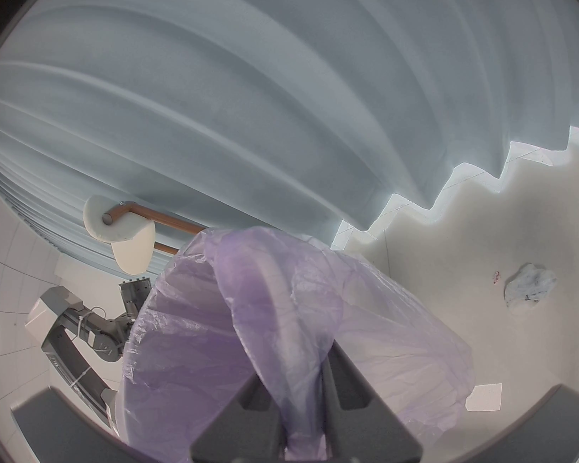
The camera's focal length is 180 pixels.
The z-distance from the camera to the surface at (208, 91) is 287 millimeters.
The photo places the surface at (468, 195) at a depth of 364 millimeters.
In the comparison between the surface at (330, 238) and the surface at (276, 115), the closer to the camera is the surface at (276, 115).
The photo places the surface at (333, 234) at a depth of 698 millimeters.
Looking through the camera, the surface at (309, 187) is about 465 millimeters away.
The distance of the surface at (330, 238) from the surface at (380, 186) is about 286 millimeters.
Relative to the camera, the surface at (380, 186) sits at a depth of 503 millimeters.
